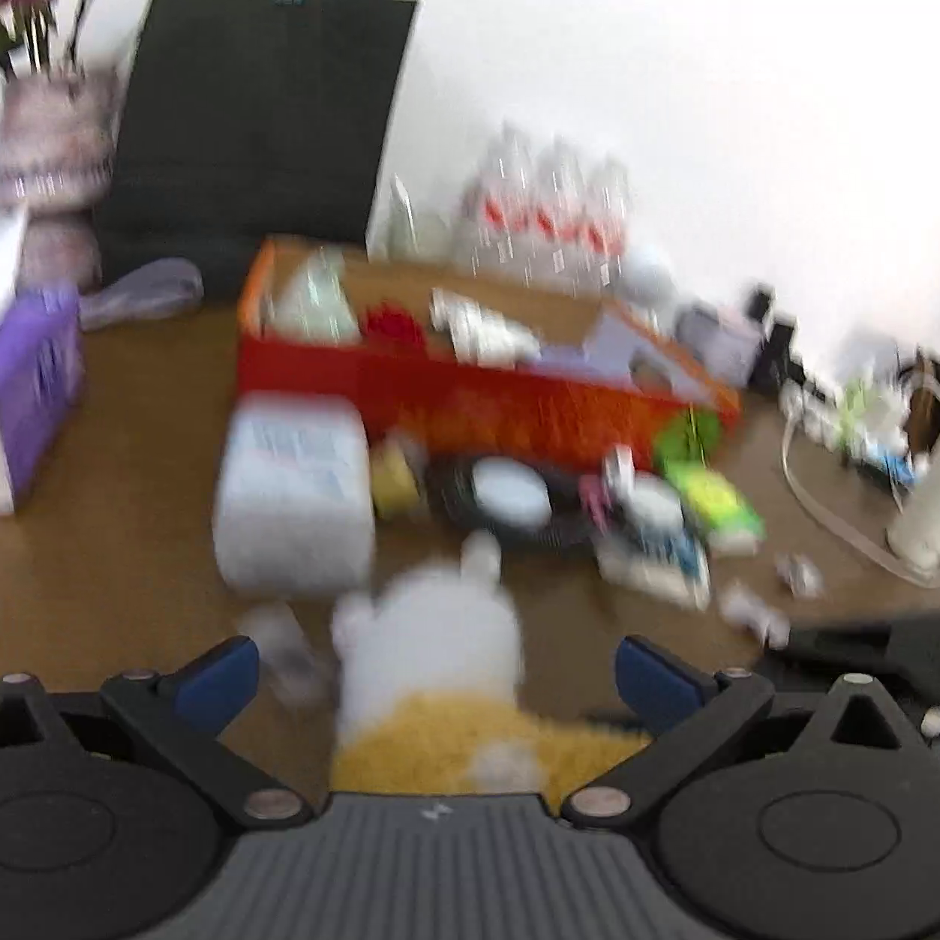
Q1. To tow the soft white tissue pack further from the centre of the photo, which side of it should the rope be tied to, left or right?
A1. left

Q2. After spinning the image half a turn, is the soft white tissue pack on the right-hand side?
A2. yes

